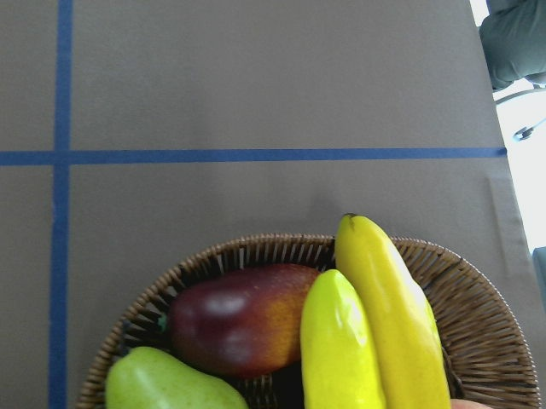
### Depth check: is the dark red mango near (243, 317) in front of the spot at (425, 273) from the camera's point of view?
yes

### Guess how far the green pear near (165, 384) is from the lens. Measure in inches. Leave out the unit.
7.8

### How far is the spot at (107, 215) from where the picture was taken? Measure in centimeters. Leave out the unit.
26.9

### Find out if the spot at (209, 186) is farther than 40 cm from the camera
no

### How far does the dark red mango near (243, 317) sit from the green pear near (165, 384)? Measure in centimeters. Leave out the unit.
5.1

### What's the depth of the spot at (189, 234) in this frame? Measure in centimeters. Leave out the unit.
28.2

